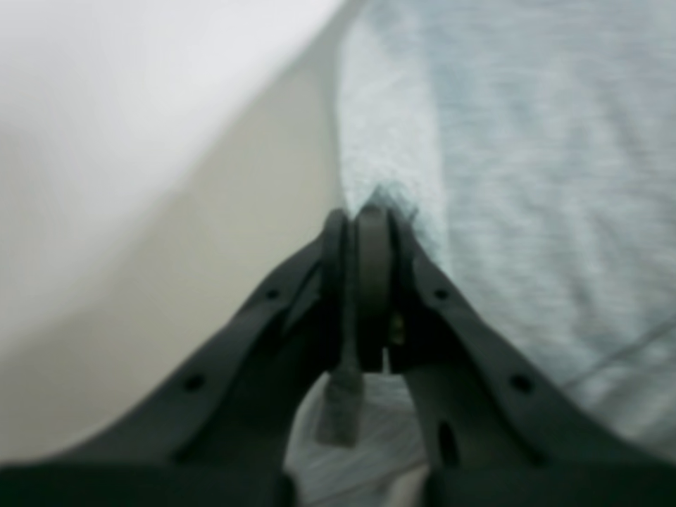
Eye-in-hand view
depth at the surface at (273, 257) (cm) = 19.6
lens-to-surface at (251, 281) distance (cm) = 19.8
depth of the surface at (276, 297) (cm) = 8.6
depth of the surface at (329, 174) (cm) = 19.2
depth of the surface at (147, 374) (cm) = 20.6
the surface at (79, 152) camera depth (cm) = 20.0
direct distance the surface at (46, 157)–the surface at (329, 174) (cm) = 14.2
